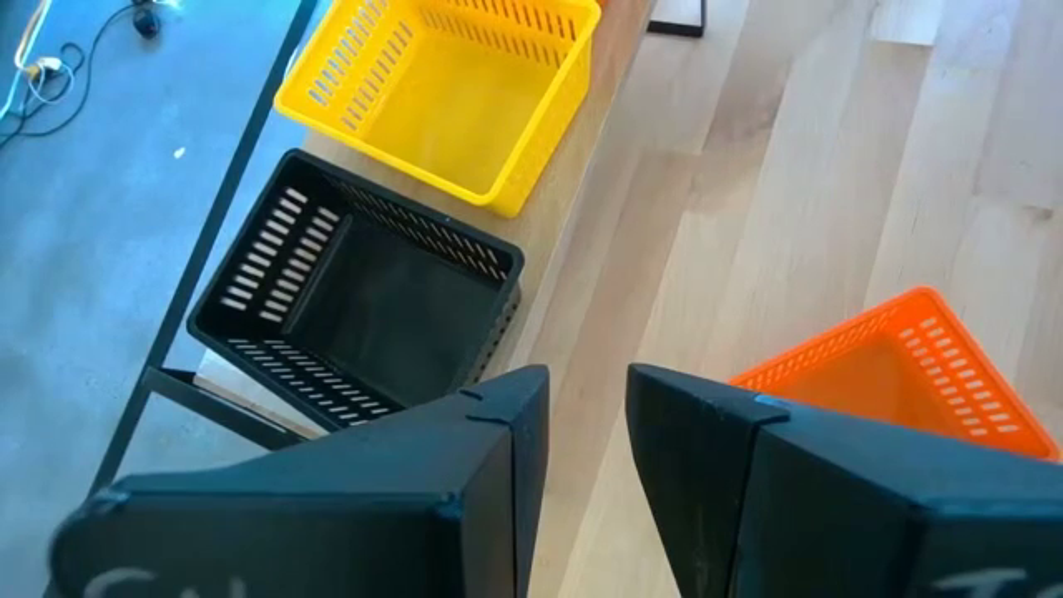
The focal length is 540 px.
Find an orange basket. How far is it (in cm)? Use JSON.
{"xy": [899, 371], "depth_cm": 36.0}
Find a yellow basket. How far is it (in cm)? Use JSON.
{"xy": [440, 82], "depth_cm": 34.0}
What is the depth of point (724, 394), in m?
0.075
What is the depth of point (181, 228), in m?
1.645
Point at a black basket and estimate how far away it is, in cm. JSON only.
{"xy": [356, 306], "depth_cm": 32.4}
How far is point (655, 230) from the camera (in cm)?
43.2
